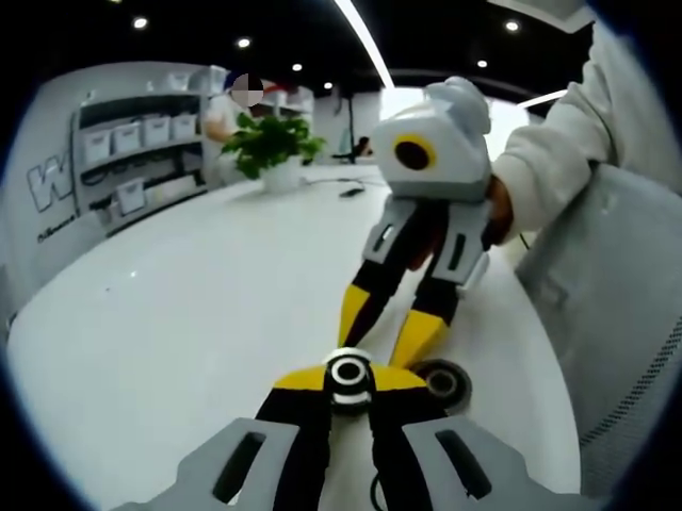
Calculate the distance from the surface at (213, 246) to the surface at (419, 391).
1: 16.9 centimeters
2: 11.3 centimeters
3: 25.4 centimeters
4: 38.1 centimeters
4
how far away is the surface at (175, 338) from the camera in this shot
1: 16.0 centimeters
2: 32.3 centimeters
1
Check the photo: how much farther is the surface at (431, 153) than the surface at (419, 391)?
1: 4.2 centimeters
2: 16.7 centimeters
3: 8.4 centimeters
1
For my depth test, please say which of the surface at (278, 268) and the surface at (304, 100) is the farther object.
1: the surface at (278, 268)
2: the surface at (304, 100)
2
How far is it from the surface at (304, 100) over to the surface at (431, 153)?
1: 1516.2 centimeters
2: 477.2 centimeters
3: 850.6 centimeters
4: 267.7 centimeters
2
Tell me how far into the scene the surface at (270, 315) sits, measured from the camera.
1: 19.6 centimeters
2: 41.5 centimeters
1
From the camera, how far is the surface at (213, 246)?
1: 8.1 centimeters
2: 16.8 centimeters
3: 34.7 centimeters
3
